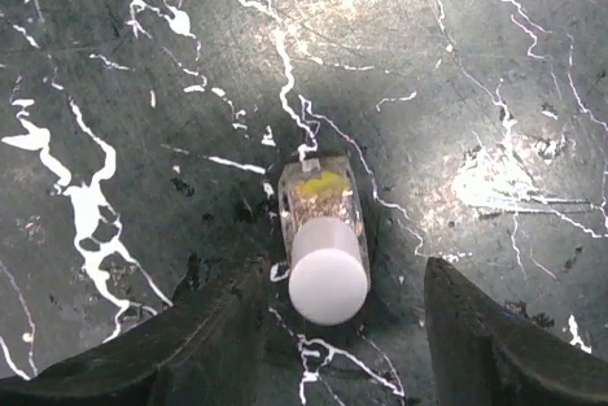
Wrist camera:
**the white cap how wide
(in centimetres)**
1.6 centimetres.

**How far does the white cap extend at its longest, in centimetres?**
2.5 centimetres.

